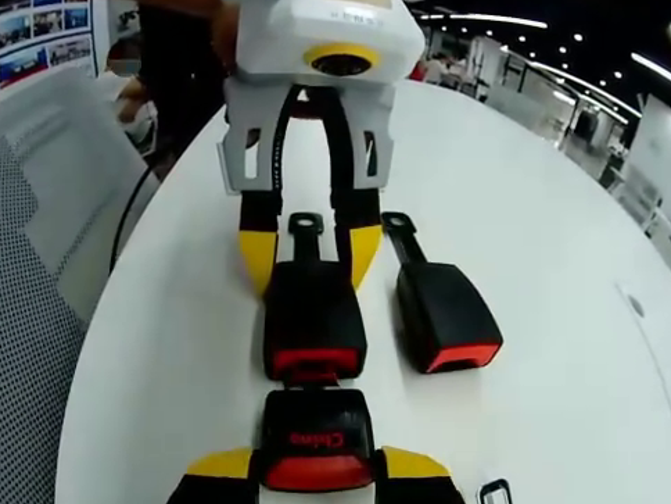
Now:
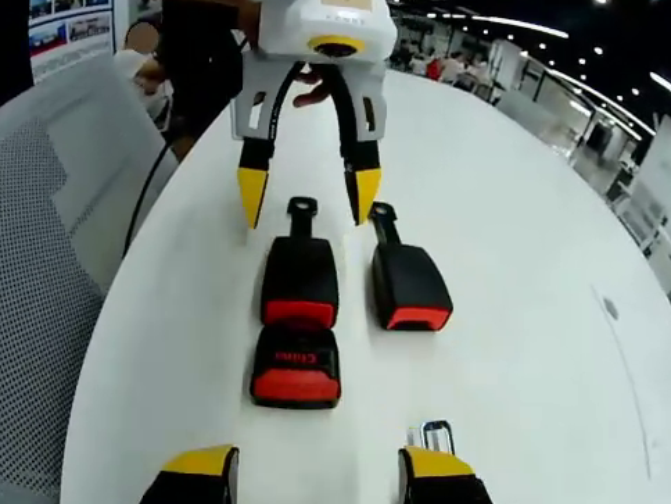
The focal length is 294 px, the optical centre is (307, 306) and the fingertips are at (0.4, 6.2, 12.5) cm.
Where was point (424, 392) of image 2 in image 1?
[476, 444]
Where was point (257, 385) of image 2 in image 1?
[271, 472]
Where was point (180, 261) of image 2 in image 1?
[171, 302]
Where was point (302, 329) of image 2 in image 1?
[320, 380]
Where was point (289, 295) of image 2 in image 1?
[300, 340]
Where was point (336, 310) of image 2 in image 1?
[362, 357]
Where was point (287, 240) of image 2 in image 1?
[291, 267]
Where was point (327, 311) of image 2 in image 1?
[351, 359]
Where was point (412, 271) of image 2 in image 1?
[451, 299]
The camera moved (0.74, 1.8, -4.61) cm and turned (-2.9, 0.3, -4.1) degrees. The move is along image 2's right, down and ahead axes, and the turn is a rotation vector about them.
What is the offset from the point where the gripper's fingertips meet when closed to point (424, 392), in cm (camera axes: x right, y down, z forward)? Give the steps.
Same point in image 1: (476, 444)
Lens distortion: too large to triangulate
Estimated depth ≈ 18.4 cm
Right of the camera ≈ 8.0 cm
Down from the camera ≈ 5.8 cm
Offset = (right, down, depth) - fingertips = (8.0, 5.8, 18.4) - (0.4, 6.2, 12.5) = (7.6, -0.4, 5.9) cm
If I closed now, would that point be between the fingertips? no
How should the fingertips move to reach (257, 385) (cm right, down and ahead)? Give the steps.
Same point in image 1: (271, 472)
Lens distortion: too large to triangulate
Estimated depth ≈ 15.3 cm
Right of the camera = (x - centre x) * depth / focal length = (257 - 307) * 15.3 / 294 = -2.6 cm
Down from the camera = (y - centre y) * depth / focal length = (385 - 306) * 15.3 / 294 = 4.1 cm
Offset = (right, down, depth) - fingertips = (-2.6, 4.1, 15.3) - (0.4, 6.2, 12.5) = (-3.0, -2.1, 2.8) cm
If I closed now, would that point be between the fingertips? no
